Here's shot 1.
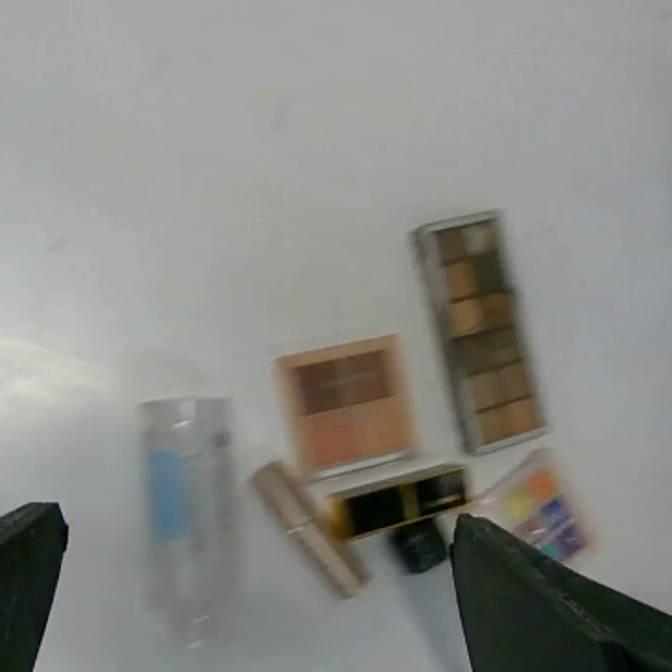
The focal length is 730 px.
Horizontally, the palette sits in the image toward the right.
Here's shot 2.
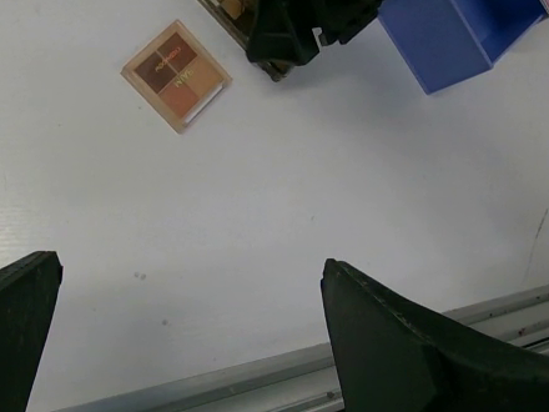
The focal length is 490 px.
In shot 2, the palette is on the left.
